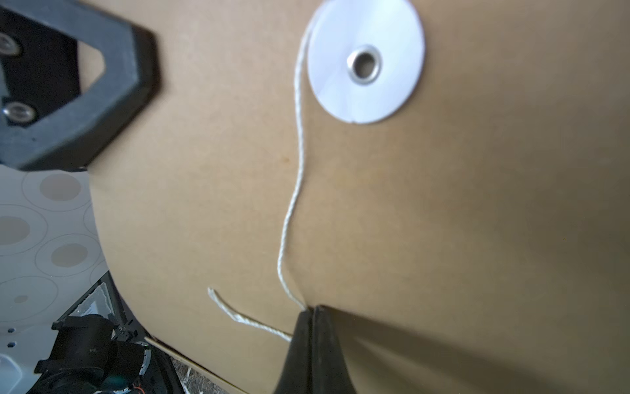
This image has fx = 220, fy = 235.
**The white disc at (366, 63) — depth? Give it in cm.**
5.0 centimetres.

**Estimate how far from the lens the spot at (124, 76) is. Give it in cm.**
6.7 centimetres.

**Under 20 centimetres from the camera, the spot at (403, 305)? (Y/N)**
Y.

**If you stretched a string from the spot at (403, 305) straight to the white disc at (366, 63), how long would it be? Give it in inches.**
2.7 inches.

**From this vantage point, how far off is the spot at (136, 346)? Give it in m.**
0.394 metres.

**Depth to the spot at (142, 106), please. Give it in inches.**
3.0 inches.

